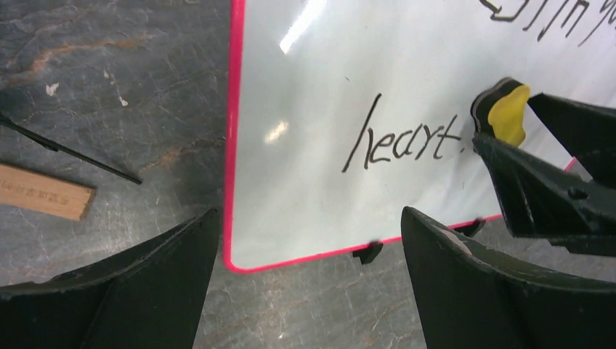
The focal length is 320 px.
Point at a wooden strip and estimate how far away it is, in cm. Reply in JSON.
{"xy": [44, 190], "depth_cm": 22.2}
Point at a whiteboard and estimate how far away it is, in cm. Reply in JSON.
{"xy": [305, 109], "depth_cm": 18.8}
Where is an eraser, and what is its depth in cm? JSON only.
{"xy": [508, 117], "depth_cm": 24.1}
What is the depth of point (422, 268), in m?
0.119
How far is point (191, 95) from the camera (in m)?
0.276
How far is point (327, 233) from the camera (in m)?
0.275
